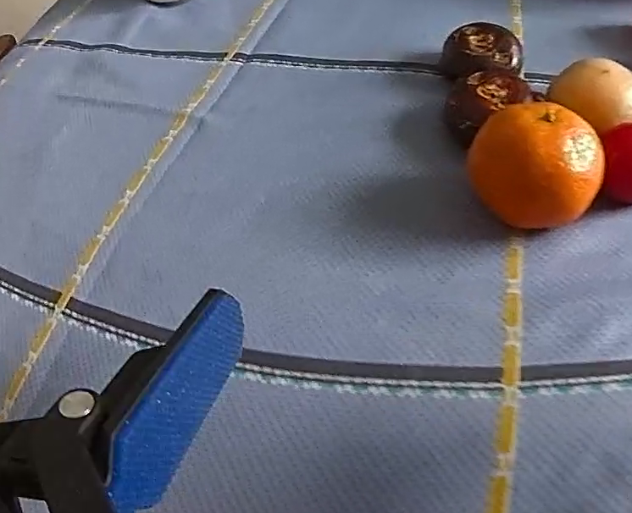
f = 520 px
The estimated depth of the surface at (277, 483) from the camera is thirteen centimetres.
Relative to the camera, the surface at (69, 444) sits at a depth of seven centimetres.
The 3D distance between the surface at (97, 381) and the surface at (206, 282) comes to five centimetres.
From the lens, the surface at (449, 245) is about eighteen centimetres away.
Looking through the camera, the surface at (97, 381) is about seventeen centimetres away.
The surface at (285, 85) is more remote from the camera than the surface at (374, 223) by six centimetres.
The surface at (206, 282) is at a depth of eighteen centimetres.
